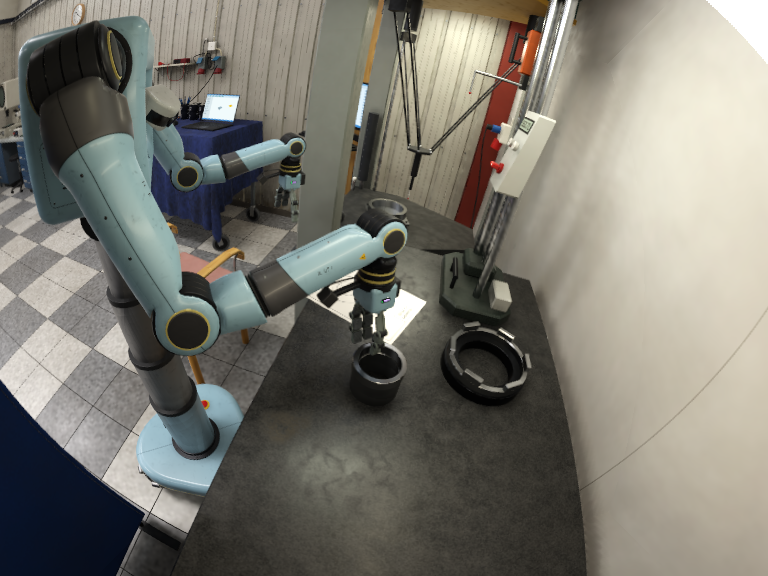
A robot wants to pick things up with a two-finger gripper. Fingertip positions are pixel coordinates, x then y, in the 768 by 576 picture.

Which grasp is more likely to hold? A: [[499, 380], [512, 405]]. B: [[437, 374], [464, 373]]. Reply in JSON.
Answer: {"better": "B", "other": "off_balance"}

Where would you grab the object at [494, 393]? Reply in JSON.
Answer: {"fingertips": [[492, 385], [518, 399]]}

